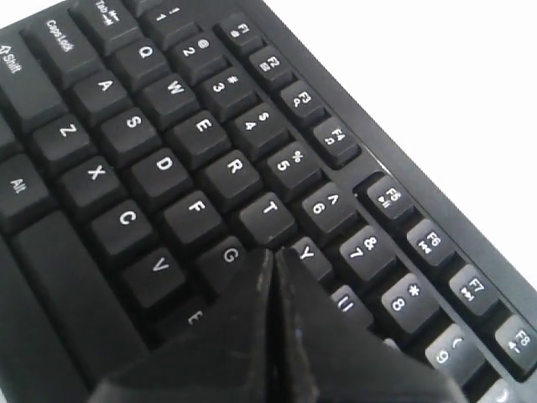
Question: How far in the gripper's pointing direction does the keyboard located at (178, 138) lie beyond the fingertips? Round it. Tell me briefly.
Answer: Still 0.04m.

Question: sideways + vertical offset from gripper axis to the keyboard located at (178, 138)
Round it. Tell me briefly.
Answer: It needs 0.03m left and 0.04m up.

